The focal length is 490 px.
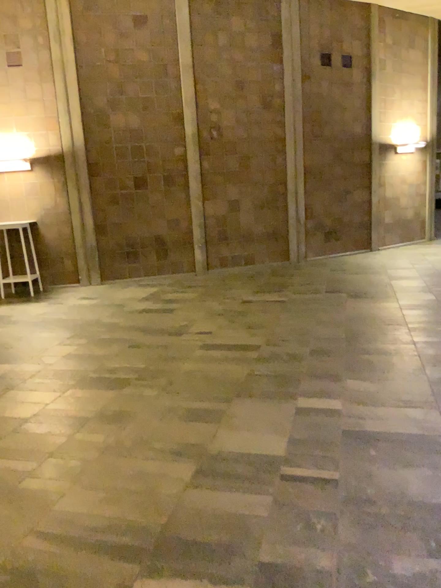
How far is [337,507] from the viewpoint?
226cm

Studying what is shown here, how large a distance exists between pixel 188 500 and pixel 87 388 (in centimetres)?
178

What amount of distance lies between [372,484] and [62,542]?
148 centimetres

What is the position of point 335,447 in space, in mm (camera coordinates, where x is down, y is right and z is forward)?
(909, 657, 2773)

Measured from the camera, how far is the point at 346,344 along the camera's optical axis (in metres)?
4.53

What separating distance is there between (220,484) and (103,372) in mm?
2050

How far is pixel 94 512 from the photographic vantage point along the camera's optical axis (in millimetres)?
2328

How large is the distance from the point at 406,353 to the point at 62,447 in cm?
286

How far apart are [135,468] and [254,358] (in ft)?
6.28

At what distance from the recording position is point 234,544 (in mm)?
2076

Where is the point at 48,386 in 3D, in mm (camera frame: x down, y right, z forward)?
(805, -1403, 4004)

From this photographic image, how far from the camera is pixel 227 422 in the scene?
10.4 feet

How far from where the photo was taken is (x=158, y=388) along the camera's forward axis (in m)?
3.83

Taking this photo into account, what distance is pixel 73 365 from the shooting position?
4473 mm

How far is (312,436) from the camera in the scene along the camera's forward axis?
115 inches

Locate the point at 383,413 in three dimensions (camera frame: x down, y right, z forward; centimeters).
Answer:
(81, 106, 315)

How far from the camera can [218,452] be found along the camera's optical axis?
110 inches
